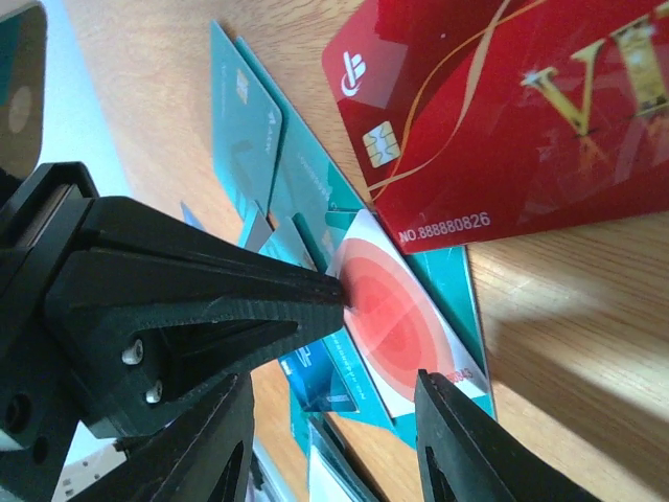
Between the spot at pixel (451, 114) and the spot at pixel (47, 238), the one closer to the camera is the spot at pixel (451, 114).
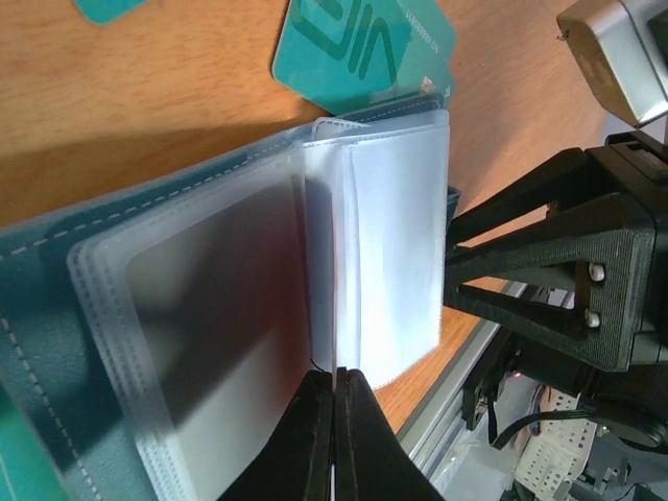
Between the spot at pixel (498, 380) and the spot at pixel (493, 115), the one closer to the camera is the spot at pixel (493, 115).
